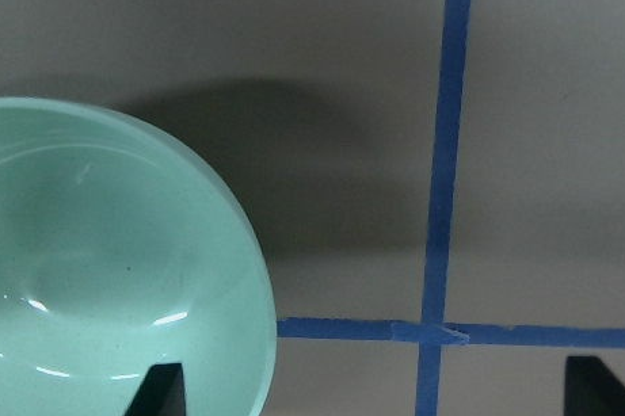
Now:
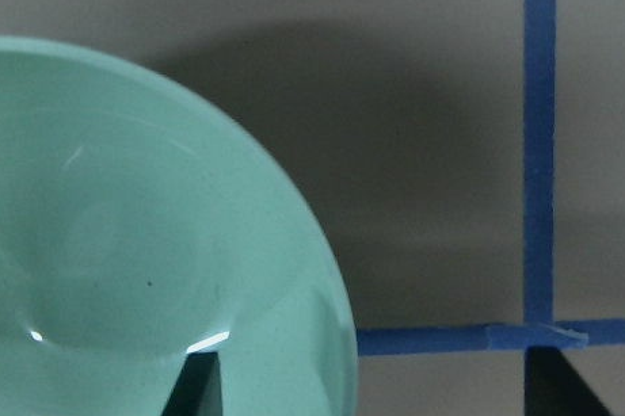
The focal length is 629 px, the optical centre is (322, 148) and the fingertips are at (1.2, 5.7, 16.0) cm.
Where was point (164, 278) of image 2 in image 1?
[141, 265]
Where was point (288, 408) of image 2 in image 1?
[226, 372]
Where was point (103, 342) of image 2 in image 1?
[88, 311]
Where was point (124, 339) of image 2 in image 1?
[104, 310]
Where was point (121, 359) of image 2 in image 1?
[101, 326]
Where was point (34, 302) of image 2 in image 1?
[35, 280]
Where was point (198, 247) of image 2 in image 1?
[169, 245]
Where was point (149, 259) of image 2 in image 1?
[130, 251]
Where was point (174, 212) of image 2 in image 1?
[154, 215]
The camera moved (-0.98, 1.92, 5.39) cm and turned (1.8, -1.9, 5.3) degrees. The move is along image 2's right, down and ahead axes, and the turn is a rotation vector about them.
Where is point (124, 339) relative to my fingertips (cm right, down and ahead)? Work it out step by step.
Same point in image 1: (104, 310)
Lens distortion: small
Without the rotation = (104, 310) rotated by (-1.8, 1.9, -5.3) degrees = (142, 348)
Shift in x = 142 - 124 = 18 px
Pixels from centre = 142 - 322 = -180 px
Depth = (focal length * move right - pixels from centre * move ahead) / shift = (629 * (-0.98) - (-180) * 5.39) / 18 = (-616.42 - (-970.2)) / 18 = 353.78 / 18 = 19.7 cm
Right of the camera = (x - centre x) * depth / focal length = (124 - 322) * 19.7 / 629 = -6.2 cm
Down from the camera = (y - centre y) * depth / focal length = (339 - 148) * 19.7 / 629 = 6.0 cm
Offset = (right, down, depth) - fingertips = (-6.2, 6.0, 19.7) - (1.2, 5.7, 16.0) = (-7.4, 0.3, 3.7) cm
Between the fingers? no
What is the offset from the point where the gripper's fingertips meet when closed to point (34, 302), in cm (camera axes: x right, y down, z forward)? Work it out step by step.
Same point in image 1: (35, 280)
Lens distortion: small
Without the rotation = (35, 280) rotated by (-1.8, 1.9, -5.3) degrees = (72, 324)
Shift in x = 72 - 34 = 38 px
Pixels from centre = 72 - 322 = -250 px
Depth = (focal length * move right - pixels from centre * move ahead) / shift = (629 * (-0.98) - (-250) * 5.39) / 38 = (-616.42 - (-1347.5)) / 38 = 731.08 / 38 = 19.2 cm
Right of the camera = (x - centre x) * depth / focal length = (34 - 322) * 19.2 / 629 = -8.8 cm
Down from the camera = (y - centre y) * depth / focal length = (302 - 148) * 19.2 / 629 = 4.7 cm
Offset = (right, down, depth) - fingertips = (-8.8, 4.7, 19.2) - (1.2, 5.7, 16.0) = (-10.0, -1.0, 3.2) cm
Between the fingers? no
